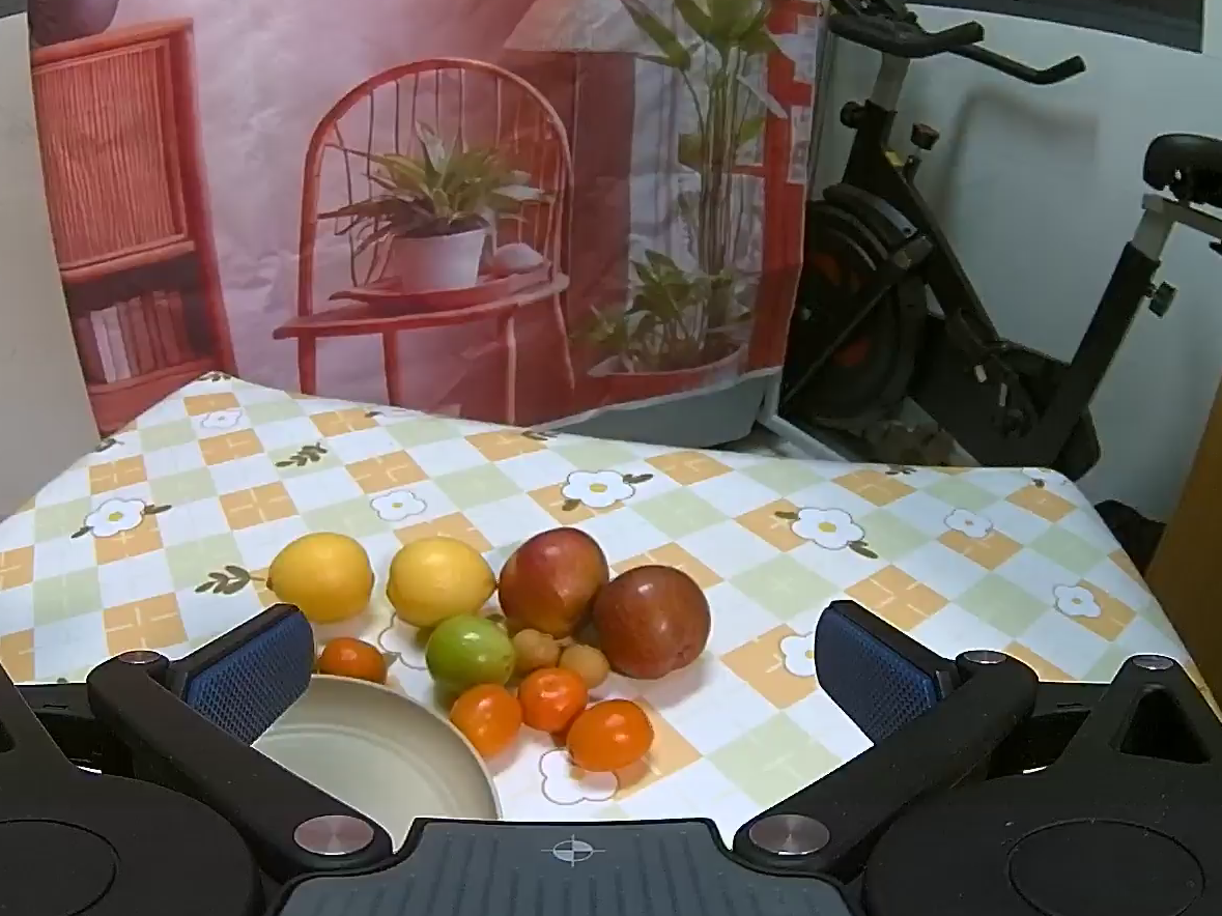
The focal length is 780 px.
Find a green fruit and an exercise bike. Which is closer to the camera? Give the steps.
Green fruit: pixel (470, 650), depth ≈ 39.2 cm
Exercise bike: pixel (889, 322), depth ≈ 135.7 cm
Depths: 39.2 < 135.7
Closer: green fruit
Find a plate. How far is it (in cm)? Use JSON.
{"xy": [353, 738], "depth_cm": 37.1}
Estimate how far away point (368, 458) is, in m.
0.641
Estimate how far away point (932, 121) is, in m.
1.443
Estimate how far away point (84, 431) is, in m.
1.161
